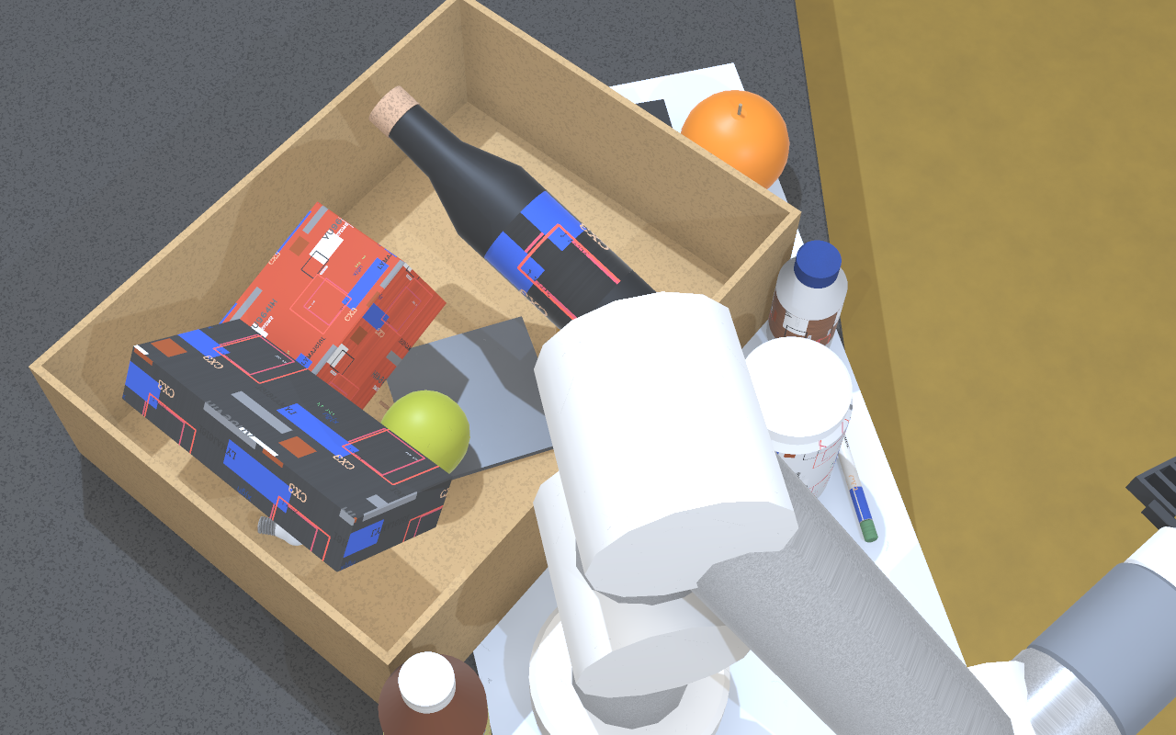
Q1. Not the pixel distance, the real one: how far is the box at x=287, y=441 from pixel x=261, y=296? No need to be exact. Reply in plain English.
A1. distance from the box at x=287, y=441 to pixel x=261, y=296 is roughly 163 mm

Q2. the depth at the box at x=287, y=441? No need to be exact. Reply in plain English.
A2. From the lens, the box at x=287, y=441 is about 905 mm away.

Q3. How far off is pixel x=261, y=296 from whoever took this picture? No need to be exact. Reply in plain English.
A3. Pixel x=261, y=296 has a depth from the camera of 1035 mm.

Q4. What's the distance from my viewpoint to the bottle at x=808, y=295? No need to be exact. Reply in plain English.
A4. Looking through the camera, the bottle at x=808, y=295 is about 1062 mm away.

Q5. What's the as-the-crow-flies distance from pixel x=1004, y=185 to the bottle at x=808, y=295? No need to be exact. Reply in plain English.
A5. The vector from pixel x=1004, y=185 to the bottle at x=808, y=295 has a length of 1167 mm.

Q6. Under 2400 mm from the camera, pixel x=114, y=344?
A6. Yep.

Q7. Determine the distance from pixel x=114, y=344 to pixel x=348, y=263. No need to be exact. Reply in plain English.
A7. The distance from pixel x=114, y=344 to pixel x=348, y=263 is 163 mm.

